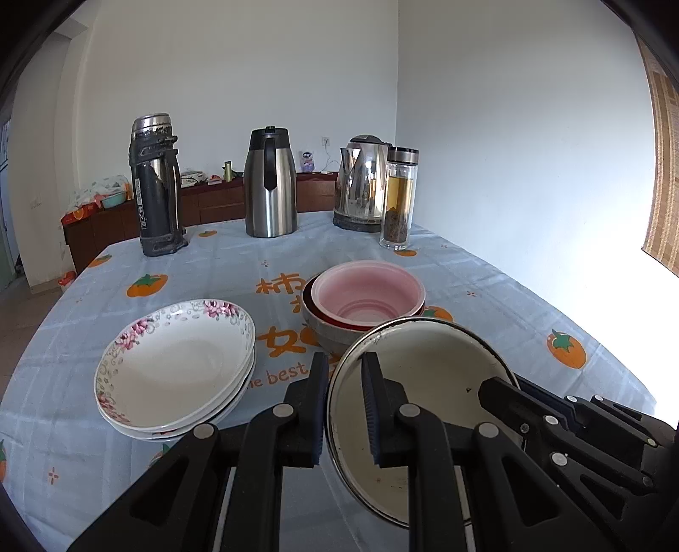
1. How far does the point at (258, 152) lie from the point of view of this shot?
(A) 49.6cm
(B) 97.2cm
A
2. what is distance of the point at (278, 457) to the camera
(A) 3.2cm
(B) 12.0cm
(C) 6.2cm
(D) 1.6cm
C
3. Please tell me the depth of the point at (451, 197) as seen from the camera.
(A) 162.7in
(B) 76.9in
B
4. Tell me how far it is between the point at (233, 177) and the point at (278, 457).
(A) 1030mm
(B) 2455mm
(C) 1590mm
B
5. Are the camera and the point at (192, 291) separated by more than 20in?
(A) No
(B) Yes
A
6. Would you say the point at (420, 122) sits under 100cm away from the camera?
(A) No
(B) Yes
A
